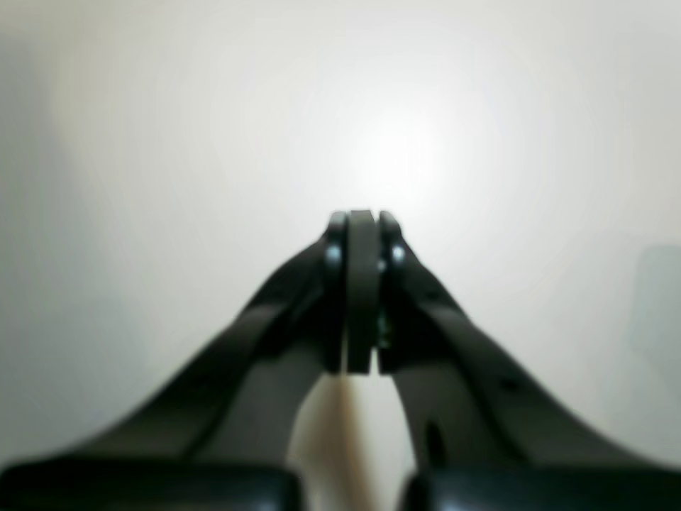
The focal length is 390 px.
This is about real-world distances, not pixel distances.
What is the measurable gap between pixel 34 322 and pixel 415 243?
7.69 inches

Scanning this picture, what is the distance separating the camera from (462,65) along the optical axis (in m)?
0.20

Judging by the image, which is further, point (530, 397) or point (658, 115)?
point (658, 115)

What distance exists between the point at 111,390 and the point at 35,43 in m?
0.22

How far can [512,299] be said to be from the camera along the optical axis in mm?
169

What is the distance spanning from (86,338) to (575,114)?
266mm

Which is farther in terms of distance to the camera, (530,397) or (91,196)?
(91,196)

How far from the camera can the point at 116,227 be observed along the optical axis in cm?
20.6

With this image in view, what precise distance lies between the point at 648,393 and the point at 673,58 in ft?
0.55

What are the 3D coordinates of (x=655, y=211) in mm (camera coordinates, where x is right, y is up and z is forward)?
(144, 20, 170)

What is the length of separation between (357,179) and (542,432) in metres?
0.16

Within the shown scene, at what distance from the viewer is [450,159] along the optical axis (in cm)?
19.0

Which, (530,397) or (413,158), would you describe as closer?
(530,397)

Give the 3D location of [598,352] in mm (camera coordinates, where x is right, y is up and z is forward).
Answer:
(110, -41, 159)

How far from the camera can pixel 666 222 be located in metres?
0.17

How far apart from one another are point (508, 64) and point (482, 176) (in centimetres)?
6.6

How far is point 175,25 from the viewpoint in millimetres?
235

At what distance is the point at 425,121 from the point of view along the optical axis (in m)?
0.20

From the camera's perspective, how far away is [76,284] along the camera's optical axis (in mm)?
201

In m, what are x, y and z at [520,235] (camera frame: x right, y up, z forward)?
(0.083, 0.009, 0.176)

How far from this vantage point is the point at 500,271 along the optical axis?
0.17 meters
